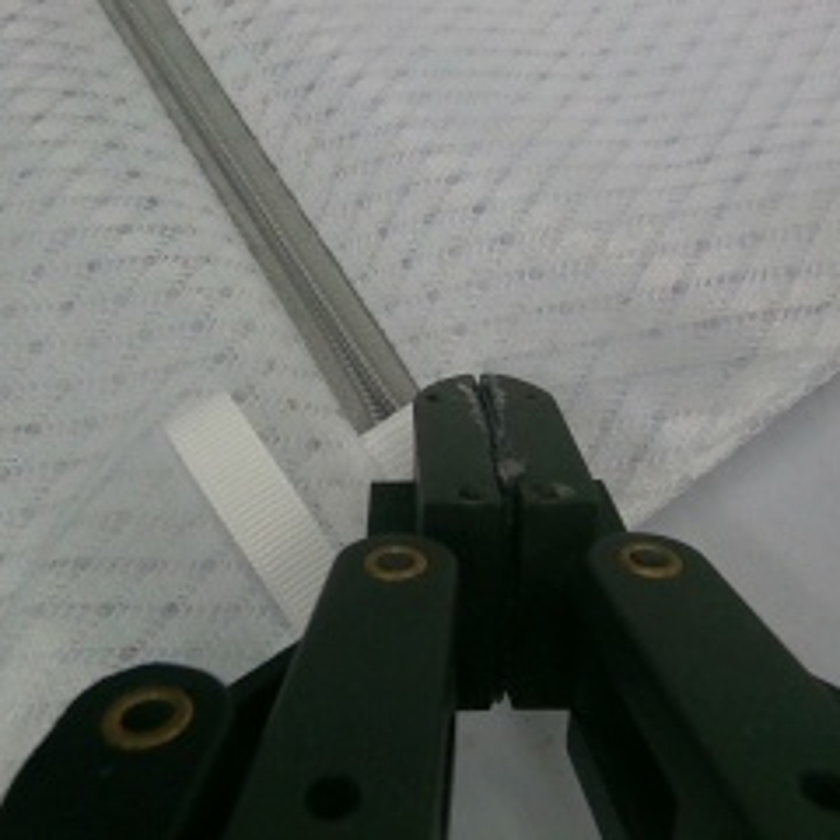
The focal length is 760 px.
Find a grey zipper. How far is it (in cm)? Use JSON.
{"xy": [365, 372], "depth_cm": 10.9}
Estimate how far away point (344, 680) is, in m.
0.06
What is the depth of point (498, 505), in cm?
7.4
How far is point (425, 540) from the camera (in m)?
0.07
